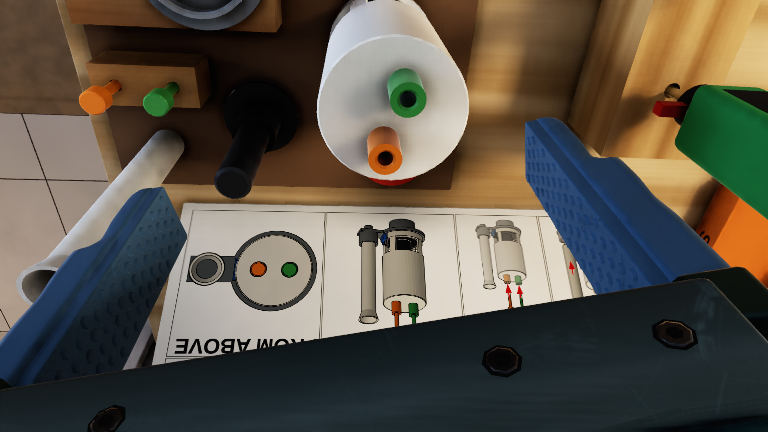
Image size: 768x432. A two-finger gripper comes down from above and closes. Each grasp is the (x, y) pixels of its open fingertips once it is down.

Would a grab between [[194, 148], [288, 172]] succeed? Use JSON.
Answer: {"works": true}

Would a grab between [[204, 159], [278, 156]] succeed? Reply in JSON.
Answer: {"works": true}

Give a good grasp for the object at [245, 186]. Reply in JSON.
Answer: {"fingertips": [[211, 144], [275, 171]]}

